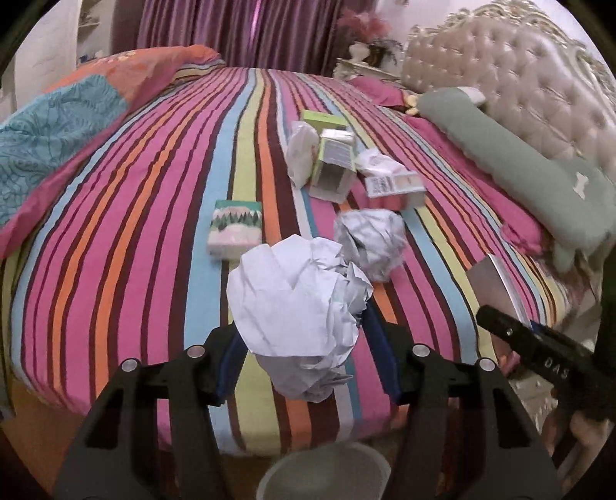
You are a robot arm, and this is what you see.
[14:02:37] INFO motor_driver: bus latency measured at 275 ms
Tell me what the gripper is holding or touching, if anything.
The gripper appears to be holding a crumpled ball of white paper between its black fingers.
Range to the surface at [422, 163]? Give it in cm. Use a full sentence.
The surface at [422, 163] appears at a camera distance of 51.0 cm.
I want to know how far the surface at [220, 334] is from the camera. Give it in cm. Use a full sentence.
Along the camera's viewing axis, the surface at [220, 334] is 8.4 cm out.
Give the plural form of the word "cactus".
Cacti (or cactuses)
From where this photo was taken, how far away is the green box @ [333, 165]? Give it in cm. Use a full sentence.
The distance between the lens and the green box @ [333, 165] is 27.7 cm.
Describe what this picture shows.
A black gripper with a crumpled white paper ball between its fingers is in front of a striped bed scattered with small boxes and more crumpled white items, with a tufted headboard and purple curtains behind.
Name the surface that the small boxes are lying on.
They are lying on a bed with a colorful striped bedspread.
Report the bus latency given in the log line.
275 ms
